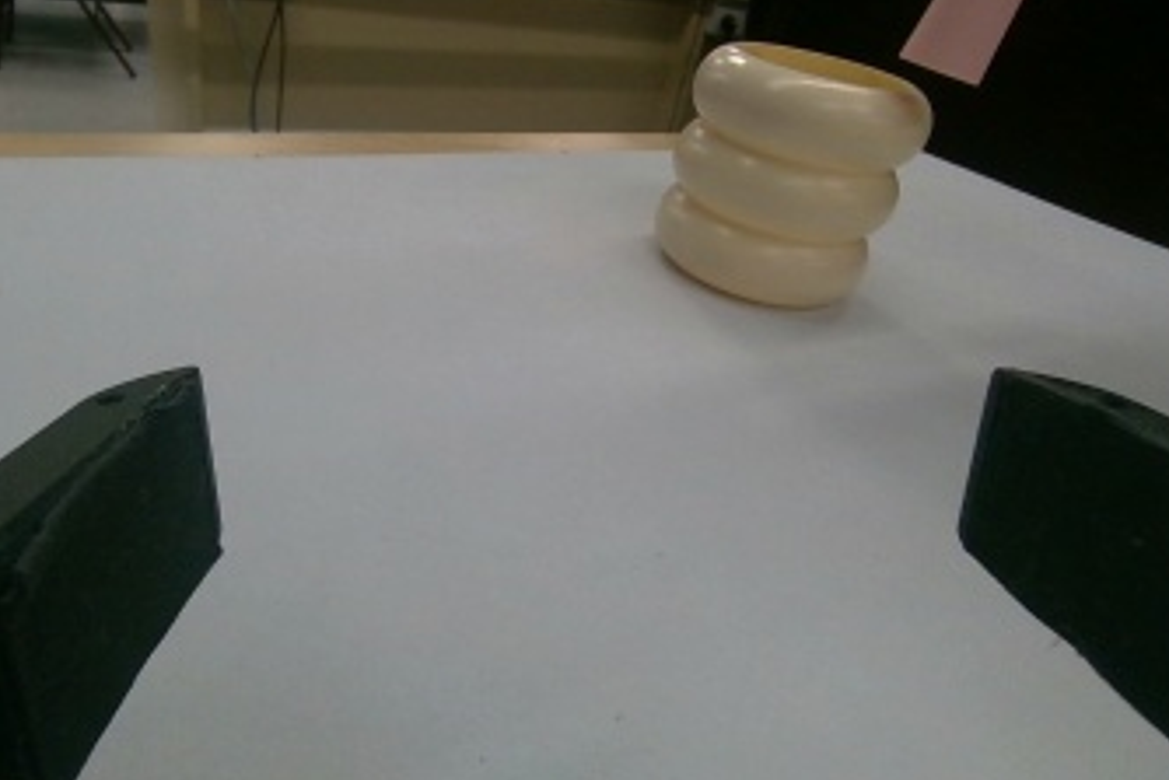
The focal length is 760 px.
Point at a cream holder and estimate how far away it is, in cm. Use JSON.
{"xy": [810, 127], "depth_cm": 30.4}
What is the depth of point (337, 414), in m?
0.233
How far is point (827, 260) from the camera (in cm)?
33.6
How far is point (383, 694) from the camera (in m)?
0.160
